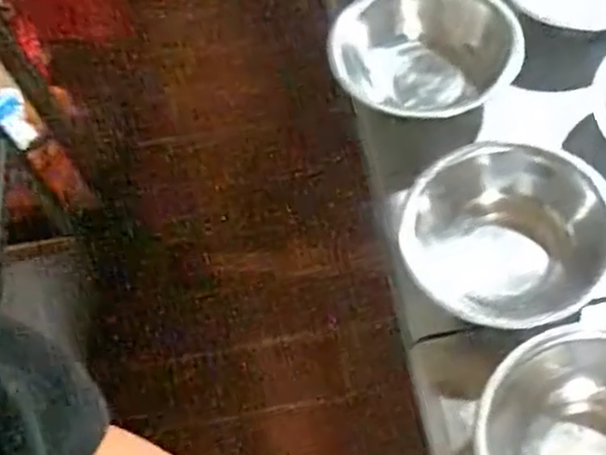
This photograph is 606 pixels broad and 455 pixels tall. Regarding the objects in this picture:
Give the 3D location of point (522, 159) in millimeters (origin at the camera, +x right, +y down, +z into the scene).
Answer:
(207, -64, 673)

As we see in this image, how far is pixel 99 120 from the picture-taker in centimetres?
165.4

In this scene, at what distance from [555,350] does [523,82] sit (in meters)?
0.32

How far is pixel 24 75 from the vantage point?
5.273ft

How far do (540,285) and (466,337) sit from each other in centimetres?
8.9

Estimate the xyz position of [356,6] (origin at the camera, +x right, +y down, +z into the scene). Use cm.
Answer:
(6.4, -23.6, 82.3)

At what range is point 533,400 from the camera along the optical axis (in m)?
0.58

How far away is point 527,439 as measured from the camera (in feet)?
1.87

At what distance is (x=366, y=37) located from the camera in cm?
83.7

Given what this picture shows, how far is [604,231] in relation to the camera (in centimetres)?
60.2

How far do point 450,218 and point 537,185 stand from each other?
8.9cm

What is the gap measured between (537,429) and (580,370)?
0.200 ft

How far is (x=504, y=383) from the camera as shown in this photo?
57.9 centimetres

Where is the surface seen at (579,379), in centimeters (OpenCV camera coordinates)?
(23.0, 12.5, 57.3)

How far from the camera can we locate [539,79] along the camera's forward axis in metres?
0.77

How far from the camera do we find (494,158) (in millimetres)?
685
